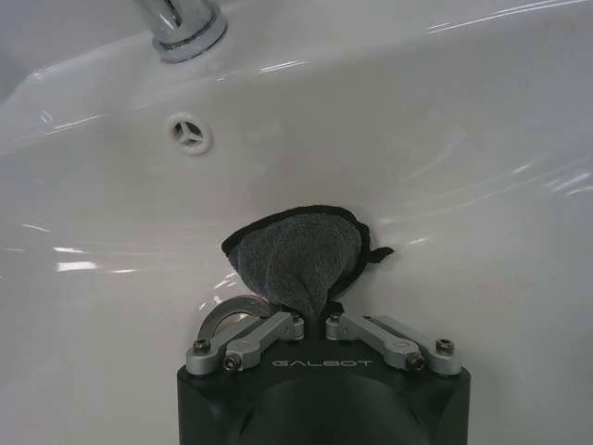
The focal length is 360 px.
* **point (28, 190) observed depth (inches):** 10
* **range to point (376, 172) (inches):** 9
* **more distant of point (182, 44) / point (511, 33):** point (182, 44)
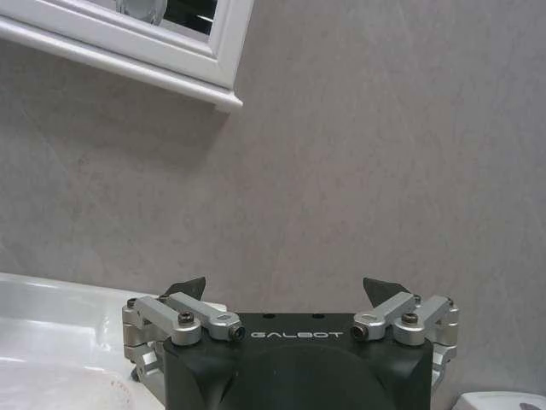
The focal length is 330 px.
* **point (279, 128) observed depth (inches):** 24
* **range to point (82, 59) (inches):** 16
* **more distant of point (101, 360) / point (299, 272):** point (299, 272)
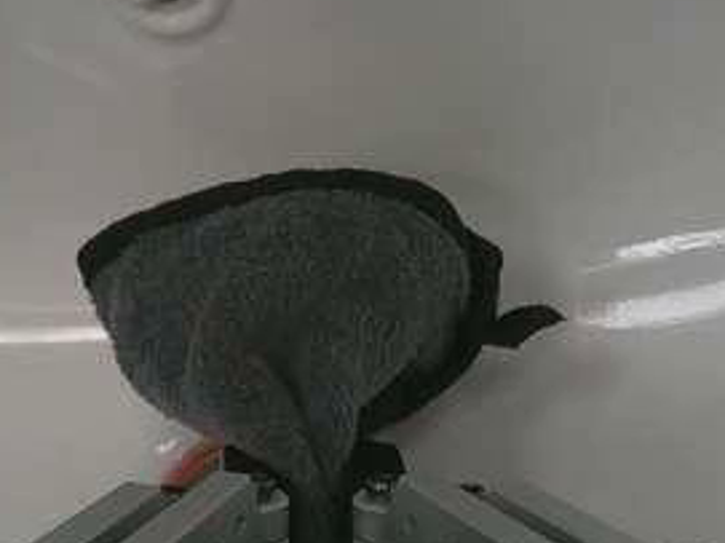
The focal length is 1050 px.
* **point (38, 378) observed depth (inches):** 11
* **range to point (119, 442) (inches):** 11
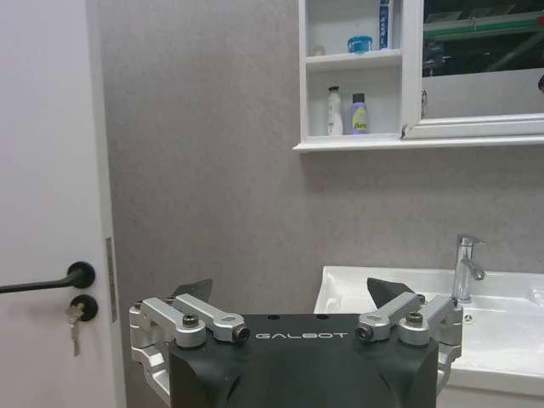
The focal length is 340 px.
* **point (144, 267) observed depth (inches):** 49
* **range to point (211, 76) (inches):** 43
